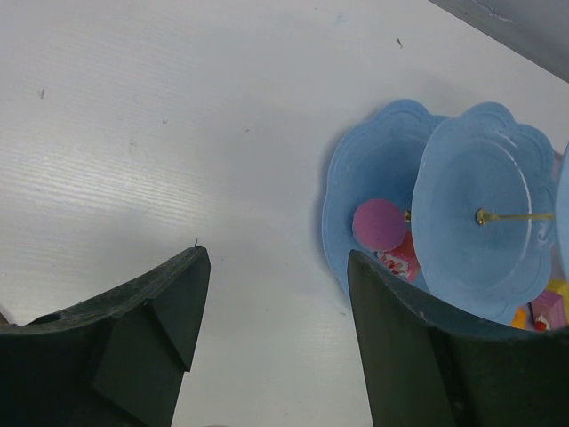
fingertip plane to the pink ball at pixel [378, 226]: 0.137 meters
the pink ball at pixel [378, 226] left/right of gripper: right
